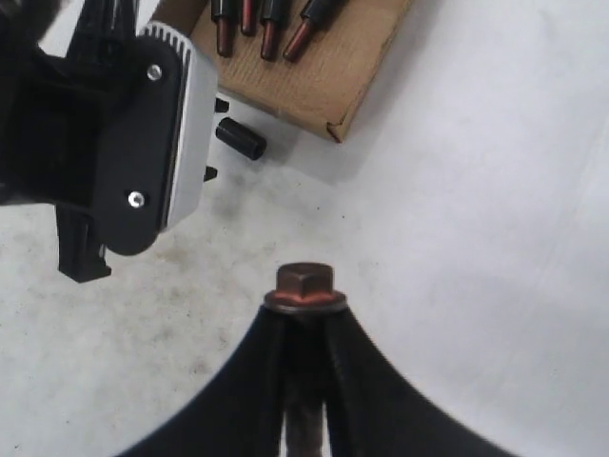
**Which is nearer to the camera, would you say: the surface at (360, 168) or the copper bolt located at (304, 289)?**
copper bolt located at (304, 289)

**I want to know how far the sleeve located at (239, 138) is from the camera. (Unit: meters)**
0.33

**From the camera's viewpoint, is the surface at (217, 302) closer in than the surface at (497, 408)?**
No.

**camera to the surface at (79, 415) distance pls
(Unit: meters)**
0.34

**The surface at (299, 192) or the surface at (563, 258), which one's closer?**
surface at (563, 258)

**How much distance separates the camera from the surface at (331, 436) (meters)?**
0.10

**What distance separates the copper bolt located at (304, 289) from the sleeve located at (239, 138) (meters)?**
0.23

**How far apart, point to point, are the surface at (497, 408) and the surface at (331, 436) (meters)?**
0.22

